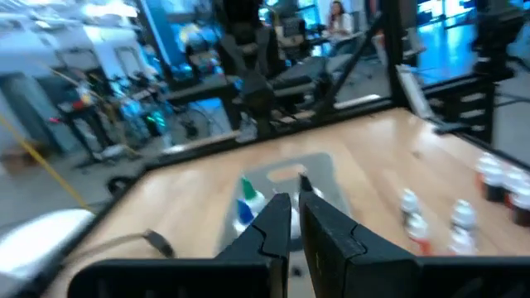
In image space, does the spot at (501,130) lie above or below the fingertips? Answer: In the image, the spot at (501,130) is above the fingertips.
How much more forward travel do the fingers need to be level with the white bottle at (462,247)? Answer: 100 mm or so.
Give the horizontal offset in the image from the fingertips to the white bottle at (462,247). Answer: Maybe 166 mm right.
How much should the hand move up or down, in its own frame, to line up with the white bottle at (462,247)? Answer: Go 108 mm down.
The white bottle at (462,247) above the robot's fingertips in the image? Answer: No.
